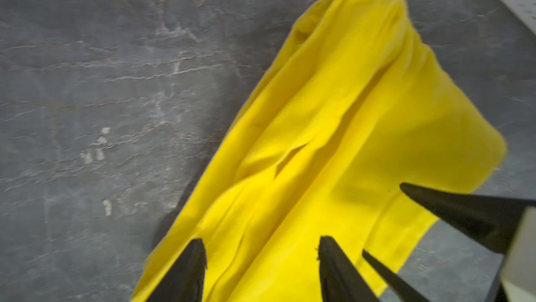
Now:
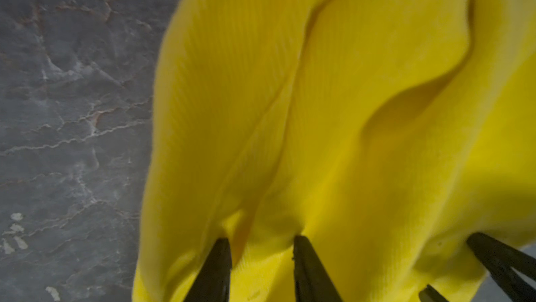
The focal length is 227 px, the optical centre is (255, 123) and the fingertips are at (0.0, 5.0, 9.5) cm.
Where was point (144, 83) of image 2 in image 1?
[213, 43]
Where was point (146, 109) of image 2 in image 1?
[211, 59]
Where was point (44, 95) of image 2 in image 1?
[153, 44]
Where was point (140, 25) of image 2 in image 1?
[217, 10]
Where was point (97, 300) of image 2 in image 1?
[139, 217]
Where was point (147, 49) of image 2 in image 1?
[218, 24]
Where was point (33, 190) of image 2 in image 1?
[124, 110]
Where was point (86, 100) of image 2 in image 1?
[177, 49]
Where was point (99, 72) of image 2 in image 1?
[189, 33]
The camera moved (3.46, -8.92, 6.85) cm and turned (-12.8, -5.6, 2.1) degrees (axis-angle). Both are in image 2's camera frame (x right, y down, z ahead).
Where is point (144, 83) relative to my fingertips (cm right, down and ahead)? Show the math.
Same point in image 1: (213, 43)
Lens distortion: small
Corrected for the turn = (213, 43) rotated by (12.8, 5.6, -2.1) degrees = (228, -17)
Parallax in y = -17 - 83 = -100 px
Pixels from centre = -17 - 123 = -140 px
Depth = (focal length × move down - pixels from centre × move ahead) / parallax = (227 × (-8.92) - (-140) × 6.85) / (-100) = (-2024.84 - (-959)) / (-100) = -1065.84 / (-100) = 10.7 cm
Right of the camera = (x - centre x) × depth / focal length = (144 - 255) × 10.7 / 227 = -5.2 cm
Down from the camera = (y - centre y) × depth / focal length = (83 - 123) × 10.7 / 227 = -1.9 cm
From the fingertips = (right, down, depth) - fingertips = (-5.2, -1.9, 10.7) - (0.0, 5.0, 9.5) = (-5.2, -6.9, 1.2) cm
Would closing now pinch that exact spot? no
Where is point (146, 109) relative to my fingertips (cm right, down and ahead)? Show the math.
Same point in image 1: (211, 59)
Lens distortion: small
Corrected for the turn = (211, 59) rotated by (12.8, 5.6, -2.1) degrees = (227, 2)
Parallax in y = 2 - 109 = -107 px
Pixels from centre = 2 - 123 = -121 px
Depth = (focal length × move down - pixels from centre × move ahead) / parallax = (227 × (-8.92) - (-121) × 6.85) / (-107) = (-2024.84 - (-828.85)) / (-107) = -1195.99 / (-107) = 11.2 cm
Right of the camera = (x - centre x) × depth / focal length = (146 - 255) × 11.2 / 227 = -5.4 cm
Down from the camera = (y - centre y) × depth / focal length = (109 - 123) × 11.2 / 227 = -0.7 cm
From the fingertips = (right, down, depth) - fingertips = (-5.4, -0.7, 11.2) - (0.0, 5.0, 9.5) = (-5.4, -5.7, 1.7) cm
Would closing now pinch that exact spot? no
